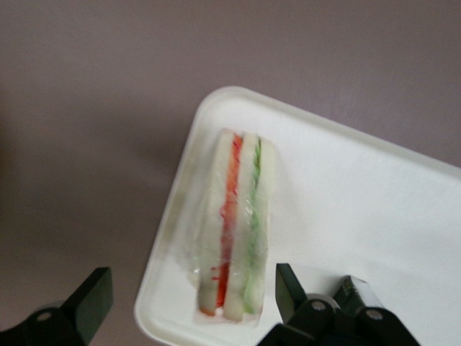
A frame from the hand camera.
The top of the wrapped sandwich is 3.3 in above the table.
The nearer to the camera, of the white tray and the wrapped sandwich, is the wrapped sandwich.
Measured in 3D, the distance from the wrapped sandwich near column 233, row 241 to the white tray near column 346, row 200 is 4.7 in.
